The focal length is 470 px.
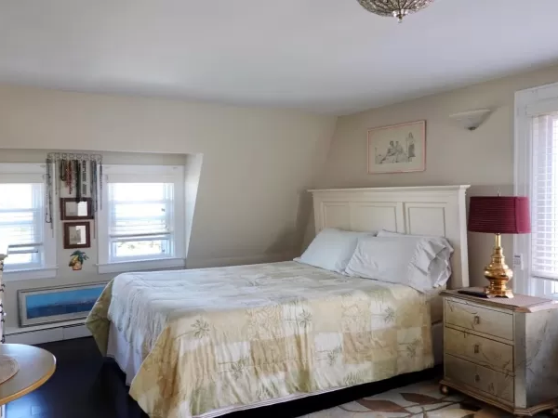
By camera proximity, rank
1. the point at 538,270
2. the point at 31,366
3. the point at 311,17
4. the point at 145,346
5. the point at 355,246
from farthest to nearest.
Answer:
the point at 355,246 > the point at 538,270 > the point at 145,346 > the point at 311,17 > the point at 31,366

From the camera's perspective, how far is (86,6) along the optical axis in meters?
2.03

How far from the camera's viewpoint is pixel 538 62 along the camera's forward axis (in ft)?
10.2

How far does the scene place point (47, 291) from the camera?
14.2 feet

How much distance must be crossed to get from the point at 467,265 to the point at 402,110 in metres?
1.53

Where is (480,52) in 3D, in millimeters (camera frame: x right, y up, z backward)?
(1200, 937, -2865)

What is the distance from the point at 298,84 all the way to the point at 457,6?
1.56 m

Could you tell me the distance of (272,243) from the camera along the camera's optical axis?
5589 mm

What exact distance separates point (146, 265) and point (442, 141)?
314 cm

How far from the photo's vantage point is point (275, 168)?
16.3ft

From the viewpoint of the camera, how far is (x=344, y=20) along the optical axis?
7.51 ft

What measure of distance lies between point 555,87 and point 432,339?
75.6 inches

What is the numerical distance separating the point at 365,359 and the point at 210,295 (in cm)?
112

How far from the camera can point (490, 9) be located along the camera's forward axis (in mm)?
2198

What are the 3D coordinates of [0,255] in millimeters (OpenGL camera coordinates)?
(-1317, -222, -2149)

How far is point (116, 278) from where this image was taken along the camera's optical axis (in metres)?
3.67

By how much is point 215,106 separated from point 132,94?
0.77 m

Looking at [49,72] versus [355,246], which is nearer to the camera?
[49,72]

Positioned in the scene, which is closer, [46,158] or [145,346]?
[145,346]

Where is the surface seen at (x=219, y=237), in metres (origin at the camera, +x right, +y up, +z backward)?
(-0.67, -0.32, -5.19)

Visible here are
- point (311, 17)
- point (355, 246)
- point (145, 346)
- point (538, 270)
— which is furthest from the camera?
point (355, 246)

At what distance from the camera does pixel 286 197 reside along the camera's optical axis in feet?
17.3

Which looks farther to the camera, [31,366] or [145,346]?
[145,346]
